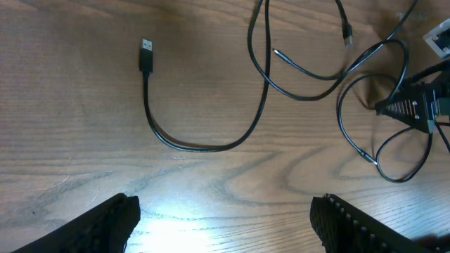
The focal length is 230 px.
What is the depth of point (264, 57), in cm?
32.9
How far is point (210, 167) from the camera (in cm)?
29.7
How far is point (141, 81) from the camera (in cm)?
27.4
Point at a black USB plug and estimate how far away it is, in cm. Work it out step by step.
Position in the image: (145, 53)
Opposite edges: (146, 40), (146, 74)
Size in the image = 74 - 40 = 34 px
True size: about 4.2 cm
Distance from the camera = focal length * true size / size in the image = 230 * 4.2 / 34 = 28.4 cm
